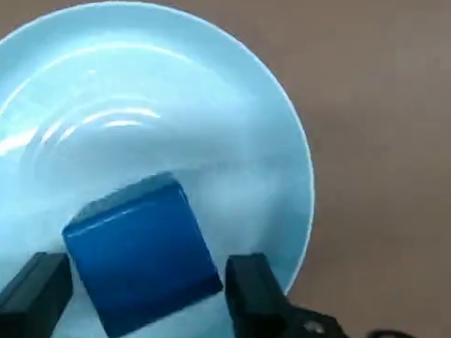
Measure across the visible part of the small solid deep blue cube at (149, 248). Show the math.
Actual size ≈ 4.9 cm
Endpoints: (82, 280), (198, 227)
Size in pixels = √((198 − 82)² + (280 − 227)²) = 128 px
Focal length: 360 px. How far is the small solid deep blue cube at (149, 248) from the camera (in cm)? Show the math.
Depth = focal length × actual size ÷ size in pixels = 360 × 4.9 ÷ 128 = 13.8 cm
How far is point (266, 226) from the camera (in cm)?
19.6
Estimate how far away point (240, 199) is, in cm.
19.6
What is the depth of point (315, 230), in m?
0.204
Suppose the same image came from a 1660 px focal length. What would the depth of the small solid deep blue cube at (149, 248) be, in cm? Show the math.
Depth = focal length × actual size ÷ size in pixels = 1660 × 4.9 ÷ 128 = 63.5 cm
